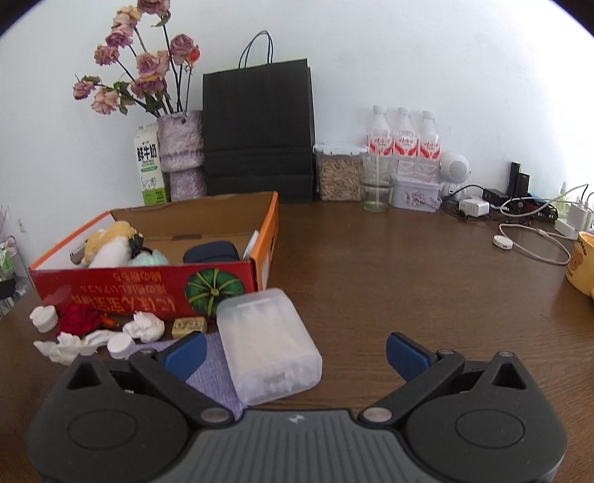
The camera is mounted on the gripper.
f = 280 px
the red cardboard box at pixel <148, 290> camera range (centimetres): 24.0
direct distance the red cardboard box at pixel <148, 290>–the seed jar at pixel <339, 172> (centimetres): 46.9
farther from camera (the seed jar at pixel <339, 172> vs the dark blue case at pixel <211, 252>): seed jar
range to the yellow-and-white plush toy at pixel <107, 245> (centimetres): 29.9
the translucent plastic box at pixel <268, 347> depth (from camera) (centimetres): 18.3
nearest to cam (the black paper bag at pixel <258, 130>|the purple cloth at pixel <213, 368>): purple cloth
